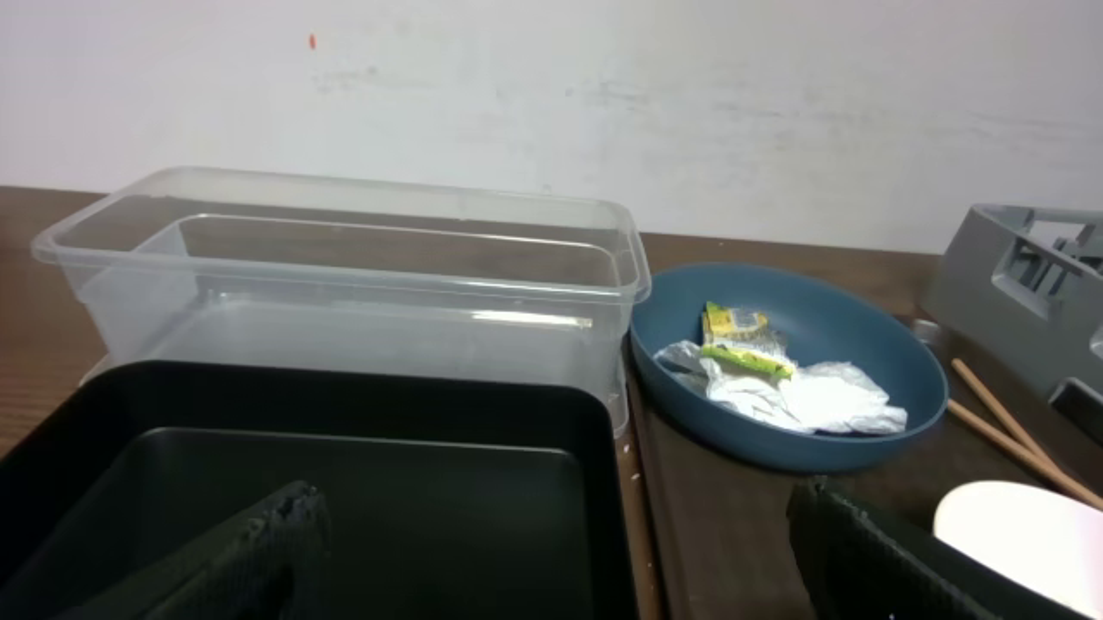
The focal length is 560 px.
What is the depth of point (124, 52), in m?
0.523
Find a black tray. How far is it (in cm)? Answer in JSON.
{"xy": [345, 483], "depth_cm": 29.4}
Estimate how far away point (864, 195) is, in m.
0.613
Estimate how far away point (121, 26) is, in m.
0.513
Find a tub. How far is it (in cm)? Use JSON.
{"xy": [345, 274], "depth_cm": 28.4}
